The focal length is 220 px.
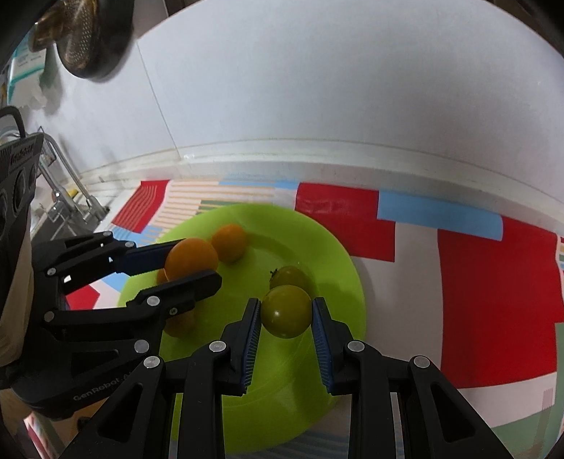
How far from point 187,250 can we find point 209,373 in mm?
88

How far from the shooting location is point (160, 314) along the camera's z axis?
91 mm

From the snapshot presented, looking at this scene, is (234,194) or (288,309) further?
(234,194)

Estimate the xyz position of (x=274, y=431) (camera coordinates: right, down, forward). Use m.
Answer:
(-0.005, 0.116, 0.090)

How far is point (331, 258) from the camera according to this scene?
0.168 metres

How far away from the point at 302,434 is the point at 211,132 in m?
0.314

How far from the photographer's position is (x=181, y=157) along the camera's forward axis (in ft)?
0.974

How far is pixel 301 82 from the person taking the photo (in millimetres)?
177

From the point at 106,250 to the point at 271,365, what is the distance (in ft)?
0.449

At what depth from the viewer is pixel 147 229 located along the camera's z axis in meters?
0.267

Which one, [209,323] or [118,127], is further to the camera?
[118,127]

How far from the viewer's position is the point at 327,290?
0.153m

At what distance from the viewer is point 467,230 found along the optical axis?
0.565ft

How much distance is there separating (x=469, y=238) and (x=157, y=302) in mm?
265

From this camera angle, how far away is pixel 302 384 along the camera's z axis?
113 mm

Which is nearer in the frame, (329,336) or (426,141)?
(329,336)

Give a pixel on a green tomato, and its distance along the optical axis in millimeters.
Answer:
(286, 311), 105 millimeters

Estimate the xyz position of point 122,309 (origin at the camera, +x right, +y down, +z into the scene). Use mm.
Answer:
(-77, 37, 82)
